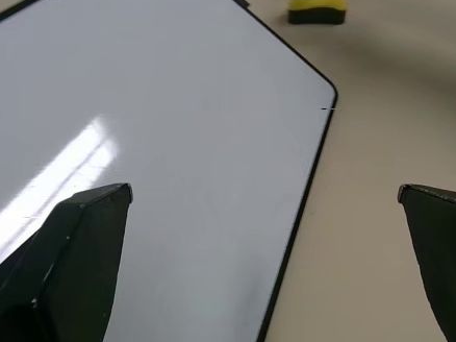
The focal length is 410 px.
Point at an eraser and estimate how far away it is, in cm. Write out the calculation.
Location: (317, 7)
Edges: (287, 10), (346, 10)
Apparent size = 346 - 287 = 59 px
Actual size ≈ 6.5 cm
Depth = focal length × actual size / apparent size = 410 × 6.5 / 59 = 45.2 cm
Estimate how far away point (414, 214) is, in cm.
9.9
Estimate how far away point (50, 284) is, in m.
0.061
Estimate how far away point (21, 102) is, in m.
0.188
